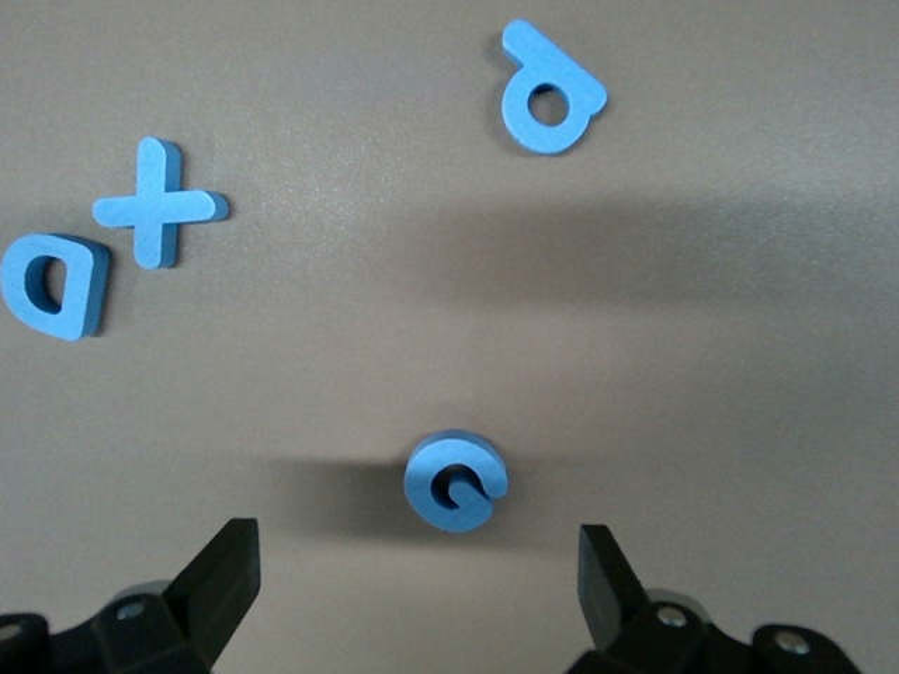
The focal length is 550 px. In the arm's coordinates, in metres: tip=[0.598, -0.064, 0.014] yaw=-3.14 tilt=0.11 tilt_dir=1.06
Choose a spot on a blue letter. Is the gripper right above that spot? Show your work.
Blue letter: at (70, 319)
Spot straight below the gripper: (424, 525)
Offset right in the picture ≈ -0.110 m
Offset up in the picture ≈ 0.069 m
Picture right, in the arm's axes = (cos(yaw), sin(yaw)) = (cos(-3.14), sin(-3.14)) = (-1.000, -0.002)
Picture up, in the arm's axes = (-sin(yaw), cos(yaw)) = (0.002, -1.000)
Move = offset right · picture right + offset up · picture up = -0.110 · (-1.000, -0.002) + 0.069 · (0.002, -1.000) = (0.110, -0.069) m
New position = tip + move = (0.598, -0.064) + (0.110, -0.069) = (0.708, -0.133) m
Distance to move = √(0.110² + (-0.069)²) = 0.130 m
Lined up (within 0.02 m)? 0.130 ≥ 0.02, so no
